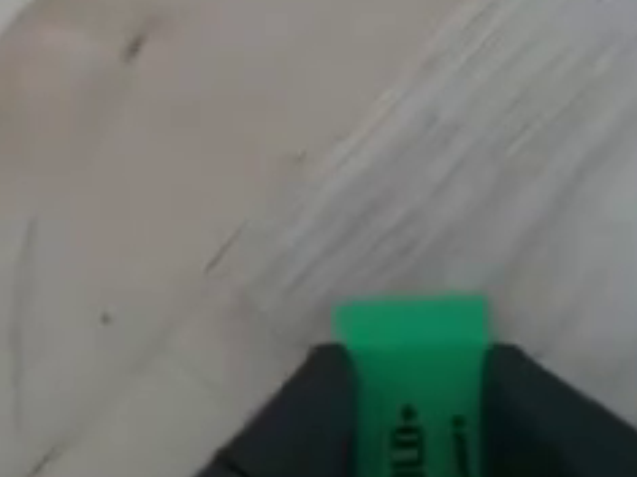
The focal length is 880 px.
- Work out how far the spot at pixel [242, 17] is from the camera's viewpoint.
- It's roughly 0.106 m from the lens.
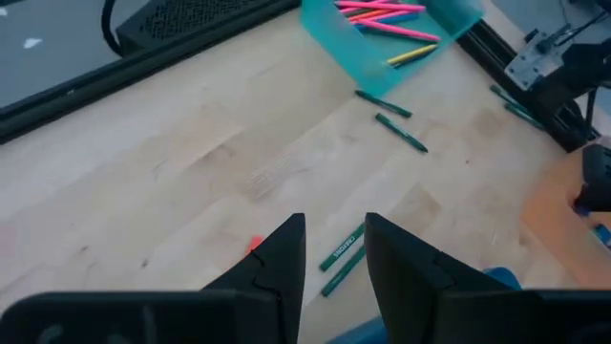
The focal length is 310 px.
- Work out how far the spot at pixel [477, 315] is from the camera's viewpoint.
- It's roughly 0.048 m from the lens.
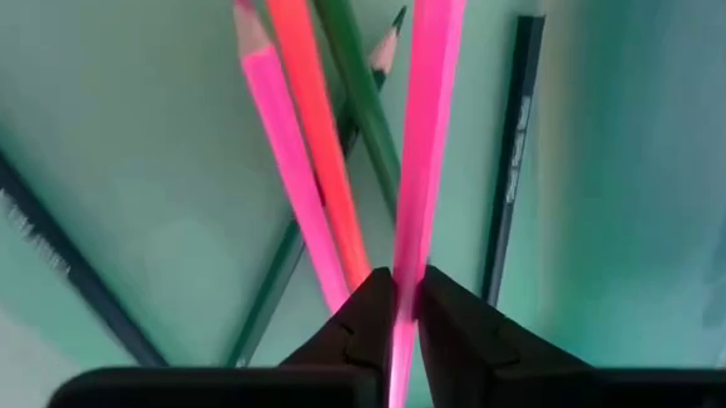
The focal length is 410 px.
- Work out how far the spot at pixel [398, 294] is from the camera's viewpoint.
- It's roughly 0.099 m from the lens.
